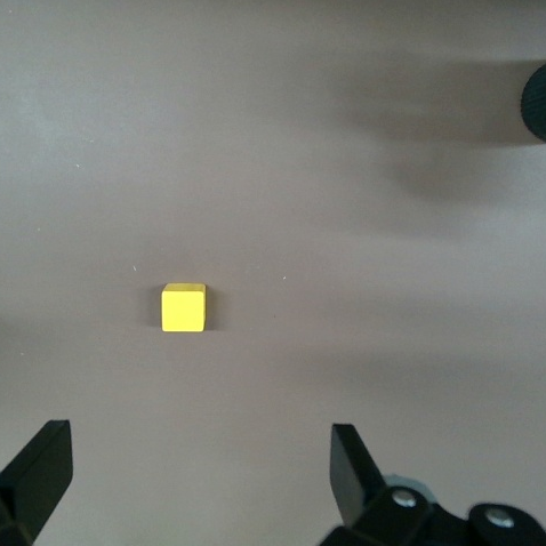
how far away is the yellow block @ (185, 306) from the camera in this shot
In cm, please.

52cm

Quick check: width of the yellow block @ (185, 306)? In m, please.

0.05m

